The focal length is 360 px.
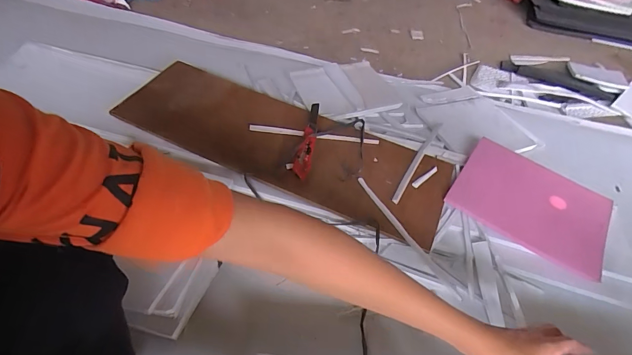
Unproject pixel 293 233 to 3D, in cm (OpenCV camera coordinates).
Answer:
(-1.8, 4.5, 29.3)

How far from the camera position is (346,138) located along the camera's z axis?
76.6 cm

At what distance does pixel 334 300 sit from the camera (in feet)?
1.933

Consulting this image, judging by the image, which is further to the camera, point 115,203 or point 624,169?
point 624,169

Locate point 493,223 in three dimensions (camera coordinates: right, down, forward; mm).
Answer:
(322, 83, 656)

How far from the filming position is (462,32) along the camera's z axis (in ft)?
4.599

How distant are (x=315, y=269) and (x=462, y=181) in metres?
0.501

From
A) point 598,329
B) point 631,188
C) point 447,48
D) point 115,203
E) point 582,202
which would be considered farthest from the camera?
point 447,48

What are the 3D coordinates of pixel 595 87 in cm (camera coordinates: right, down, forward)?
(87.2, -28.1, 112.4)

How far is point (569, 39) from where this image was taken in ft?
4.636

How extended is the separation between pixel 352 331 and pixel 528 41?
1.316 meters

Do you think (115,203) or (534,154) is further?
(534,154)

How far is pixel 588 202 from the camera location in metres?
0.700

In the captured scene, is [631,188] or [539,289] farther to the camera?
[631,188]

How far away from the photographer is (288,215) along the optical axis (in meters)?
0.301

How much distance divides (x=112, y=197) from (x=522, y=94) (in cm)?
121.3

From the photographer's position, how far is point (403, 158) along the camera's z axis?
736 millimetres

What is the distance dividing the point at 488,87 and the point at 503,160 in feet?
1.597

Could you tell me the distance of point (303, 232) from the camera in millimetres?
295

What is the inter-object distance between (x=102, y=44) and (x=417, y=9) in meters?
1.229

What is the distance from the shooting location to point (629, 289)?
0.594 metres

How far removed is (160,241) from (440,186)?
570 millimetres

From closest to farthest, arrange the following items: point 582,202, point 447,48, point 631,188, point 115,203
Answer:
point 115,203, point 582,202, point 631,188, point 447,48
